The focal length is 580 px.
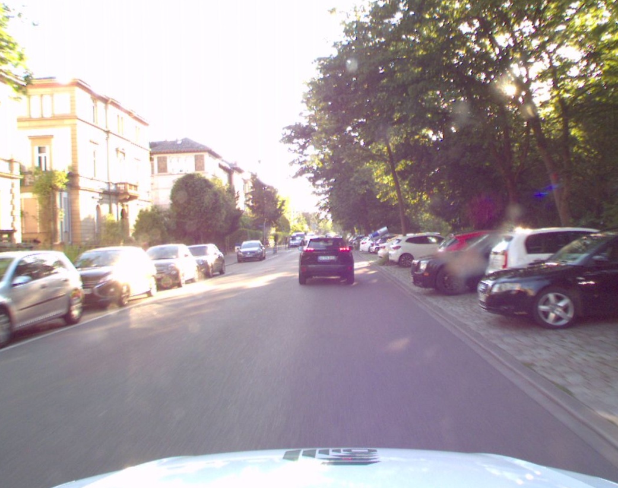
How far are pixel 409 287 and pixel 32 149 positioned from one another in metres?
32.8

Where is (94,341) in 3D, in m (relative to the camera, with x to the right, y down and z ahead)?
(-3.00, 1.34, 8.19)

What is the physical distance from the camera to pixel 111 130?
44.6m

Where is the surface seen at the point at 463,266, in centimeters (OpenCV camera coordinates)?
(379, 52, 1395)

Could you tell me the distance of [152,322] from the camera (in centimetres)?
989

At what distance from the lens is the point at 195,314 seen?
1062 cm

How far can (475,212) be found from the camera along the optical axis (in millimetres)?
28112

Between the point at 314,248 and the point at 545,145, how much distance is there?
9.20 metres

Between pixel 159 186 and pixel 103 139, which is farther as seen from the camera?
pixel 159 186

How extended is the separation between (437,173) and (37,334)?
21.1 m

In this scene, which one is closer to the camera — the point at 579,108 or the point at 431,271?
the point at 431,271

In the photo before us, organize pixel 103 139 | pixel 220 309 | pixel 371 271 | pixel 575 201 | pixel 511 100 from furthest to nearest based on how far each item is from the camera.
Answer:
pixel 103 139 → pixel 371 271 → pixel 575 201 → pixel 511 100 → pixel 220 309

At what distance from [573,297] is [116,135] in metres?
43.2

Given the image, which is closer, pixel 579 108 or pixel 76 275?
pixel 76 275

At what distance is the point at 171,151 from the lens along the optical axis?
76.2 m

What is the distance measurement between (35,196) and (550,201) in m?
31.1

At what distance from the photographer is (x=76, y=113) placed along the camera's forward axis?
3938 centimetres

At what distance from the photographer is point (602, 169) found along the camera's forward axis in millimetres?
20114

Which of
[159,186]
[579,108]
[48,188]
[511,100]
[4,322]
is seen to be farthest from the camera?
[159,186]

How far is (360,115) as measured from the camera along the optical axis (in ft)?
61.0

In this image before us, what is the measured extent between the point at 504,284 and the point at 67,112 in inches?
1467

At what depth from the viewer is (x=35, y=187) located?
36.9 metres

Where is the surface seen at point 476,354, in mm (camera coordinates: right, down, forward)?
(2051, 1320, 7015)
